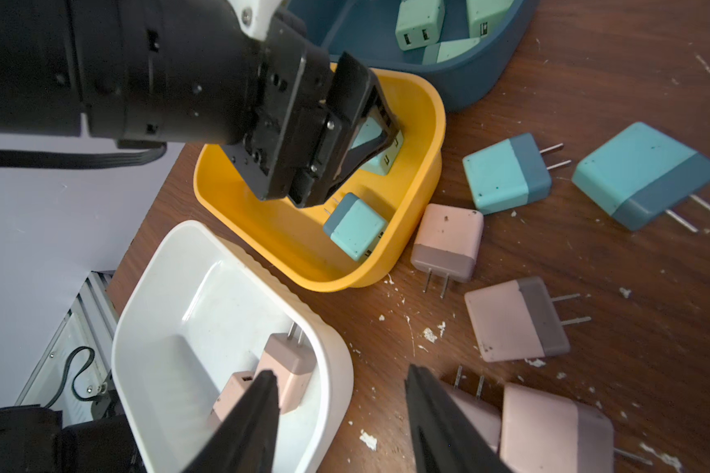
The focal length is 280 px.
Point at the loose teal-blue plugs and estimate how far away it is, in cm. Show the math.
Position in the image: (505, 171)
Endpoints: (508, 139), (529, 202)
Size in the image = sqrt((529 - 508)**2 + (202 - 139)**2) = 66 px
Actual size ~ 4.5 cm
Depth = focal length * actual size / size in the image = 280 * 4.5 / 66 = 19.1 cm
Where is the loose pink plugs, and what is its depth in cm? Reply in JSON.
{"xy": [517, 317], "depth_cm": 16.5}
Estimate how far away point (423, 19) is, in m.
0.259
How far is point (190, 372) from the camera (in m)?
0.299
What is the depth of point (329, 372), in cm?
16.5
